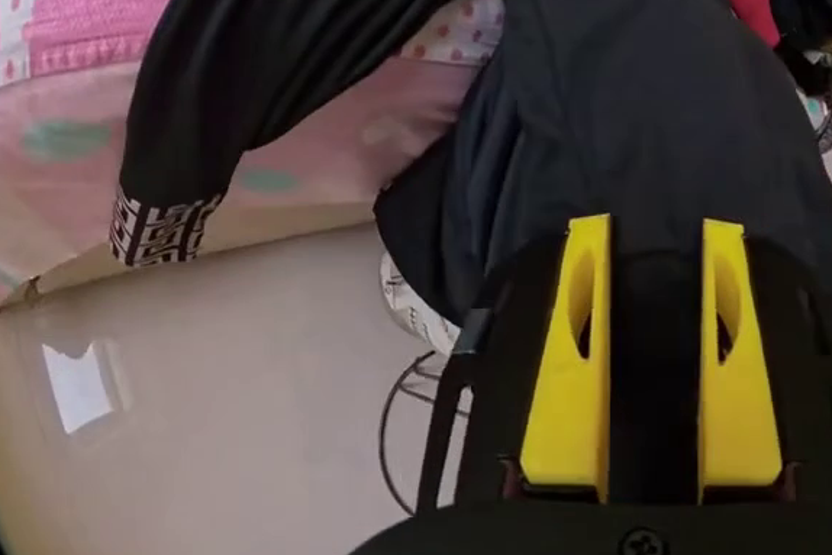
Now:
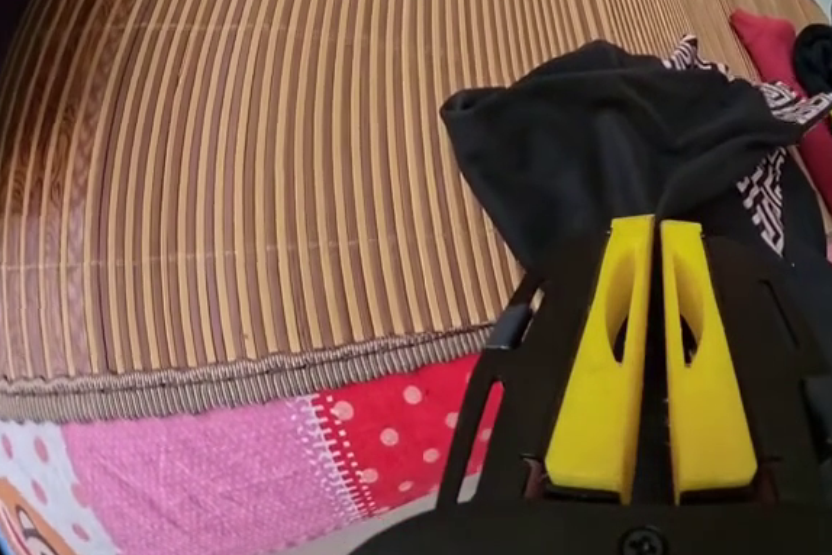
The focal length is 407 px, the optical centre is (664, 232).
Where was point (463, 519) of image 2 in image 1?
on the gripper
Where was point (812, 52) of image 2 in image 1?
out of view
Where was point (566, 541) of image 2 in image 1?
on the gripper
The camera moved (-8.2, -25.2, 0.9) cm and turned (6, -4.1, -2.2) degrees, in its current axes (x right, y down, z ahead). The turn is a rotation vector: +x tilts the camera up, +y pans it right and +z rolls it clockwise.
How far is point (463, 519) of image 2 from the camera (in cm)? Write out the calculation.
Same point in image 1: it moves with the camera, so can't triangulate
Depth: about 4.8 cm
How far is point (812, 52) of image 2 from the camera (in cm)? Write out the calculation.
Same point in image 1: out of view, so can't triangulate
Depth: about 64.9 cm
